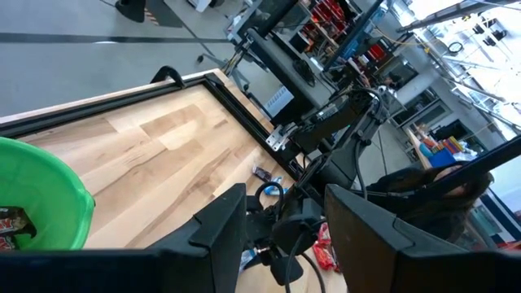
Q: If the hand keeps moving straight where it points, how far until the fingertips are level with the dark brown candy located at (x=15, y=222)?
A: About 15.1 centimetres
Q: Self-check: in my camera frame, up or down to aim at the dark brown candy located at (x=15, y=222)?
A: Down
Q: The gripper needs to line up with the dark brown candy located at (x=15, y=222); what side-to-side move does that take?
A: 29.0 centimetres left
